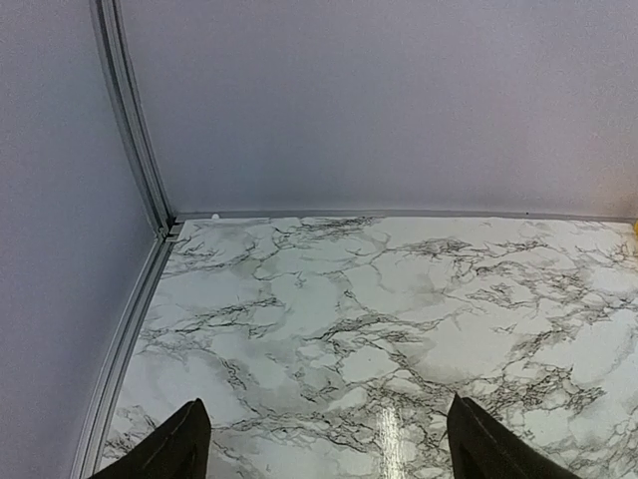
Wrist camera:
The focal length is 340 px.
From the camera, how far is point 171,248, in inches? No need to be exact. 19 inches
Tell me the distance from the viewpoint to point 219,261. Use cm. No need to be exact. 44 centimetres
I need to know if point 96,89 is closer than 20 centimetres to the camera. no
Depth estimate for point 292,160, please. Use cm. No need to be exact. 48 centimetres
